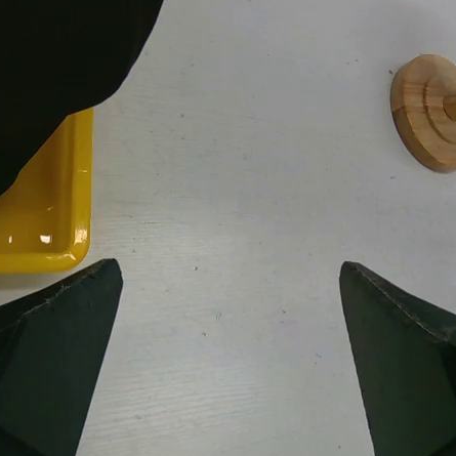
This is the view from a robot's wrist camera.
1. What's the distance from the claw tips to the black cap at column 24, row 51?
10.5 cm
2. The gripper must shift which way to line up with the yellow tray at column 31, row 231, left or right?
left
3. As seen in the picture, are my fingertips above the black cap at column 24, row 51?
no
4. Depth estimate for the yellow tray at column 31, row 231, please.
29.1 cm
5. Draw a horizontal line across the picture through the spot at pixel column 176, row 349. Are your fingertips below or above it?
above
